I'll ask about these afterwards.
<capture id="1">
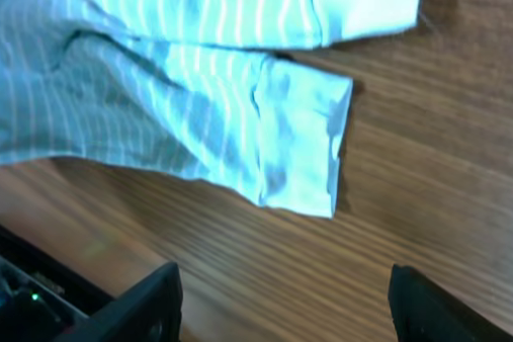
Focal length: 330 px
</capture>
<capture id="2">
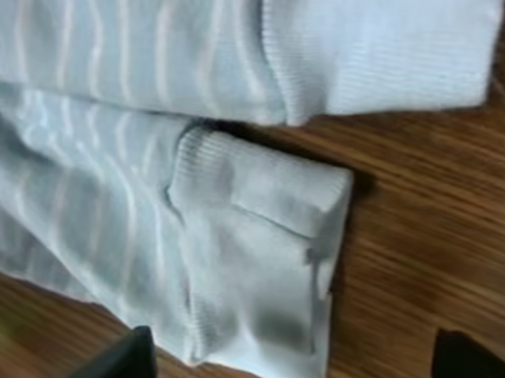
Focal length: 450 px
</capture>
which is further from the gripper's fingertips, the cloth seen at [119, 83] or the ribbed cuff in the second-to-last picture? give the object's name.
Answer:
cloth
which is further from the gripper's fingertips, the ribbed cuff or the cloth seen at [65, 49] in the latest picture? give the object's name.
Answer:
cloth
